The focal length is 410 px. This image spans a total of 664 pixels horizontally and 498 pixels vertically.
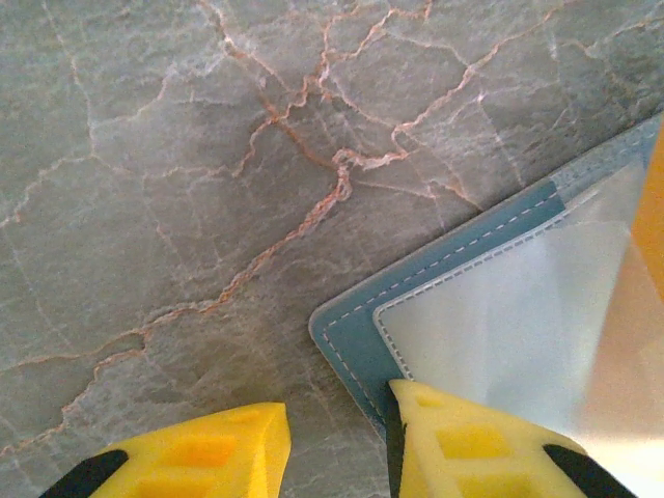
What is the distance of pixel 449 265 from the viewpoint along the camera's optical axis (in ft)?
0.279

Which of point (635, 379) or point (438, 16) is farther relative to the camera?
point (635, 379)

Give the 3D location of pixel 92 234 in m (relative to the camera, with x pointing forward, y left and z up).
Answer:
(0.077, 0.045, 0.003)

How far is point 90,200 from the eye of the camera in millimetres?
76

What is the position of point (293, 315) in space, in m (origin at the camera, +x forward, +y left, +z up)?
(0.087, 0.007, -0.014)

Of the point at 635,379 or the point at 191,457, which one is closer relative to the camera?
the point at 191,457

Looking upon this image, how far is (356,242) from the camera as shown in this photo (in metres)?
0.084

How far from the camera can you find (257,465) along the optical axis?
65mm

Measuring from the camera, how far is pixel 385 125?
7.8 centimetres

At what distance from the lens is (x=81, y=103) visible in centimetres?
7.1

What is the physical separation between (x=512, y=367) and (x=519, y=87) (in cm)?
6.1

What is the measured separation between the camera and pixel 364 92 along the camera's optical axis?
76mm

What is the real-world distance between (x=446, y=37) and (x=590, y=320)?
69 millimetres

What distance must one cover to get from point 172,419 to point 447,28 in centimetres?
9.8

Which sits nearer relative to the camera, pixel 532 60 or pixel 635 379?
pixel 532 60

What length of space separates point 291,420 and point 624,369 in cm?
8.1

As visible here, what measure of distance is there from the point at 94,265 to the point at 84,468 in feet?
0.118

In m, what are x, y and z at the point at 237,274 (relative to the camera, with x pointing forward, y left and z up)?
(0.083, 0.018, -0.005)

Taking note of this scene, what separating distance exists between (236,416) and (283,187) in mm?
46

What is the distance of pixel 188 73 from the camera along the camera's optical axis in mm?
72

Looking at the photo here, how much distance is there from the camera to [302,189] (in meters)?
0.080
